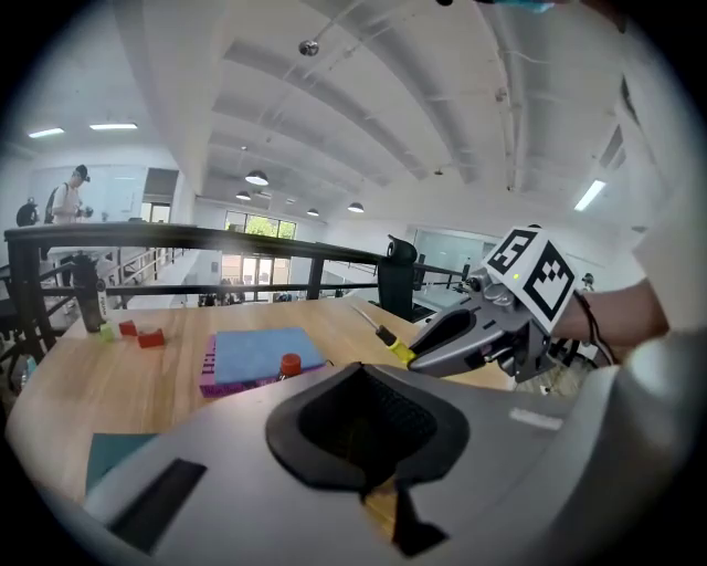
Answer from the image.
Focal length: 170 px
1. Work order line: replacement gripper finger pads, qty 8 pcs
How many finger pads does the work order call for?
The work order calls for 8 pcs.
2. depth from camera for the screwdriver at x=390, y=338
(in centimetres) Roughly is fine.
17
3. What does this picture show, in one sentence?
A wide fisheye view of a wooden table with a few small items on it, with a gripper holding a screwdriver on the right.
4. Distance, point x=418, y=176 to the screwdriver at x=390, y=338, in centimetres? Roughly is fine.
561
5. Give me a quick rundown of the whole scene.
A wooden table stands by a dark railing in a bright white room with hanging lamps. On it are a blue item stacked on a pink one, something with a red cap, small red and green items and a dark bottle. At right a gripper with square markers holds a yellow and black screwdriver, and a person with a backpack stands in the background at left.
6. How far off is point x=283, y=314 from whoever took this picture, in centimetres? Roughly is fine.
57
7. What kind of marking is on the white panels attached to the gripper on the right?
Black and white square fiducial markers
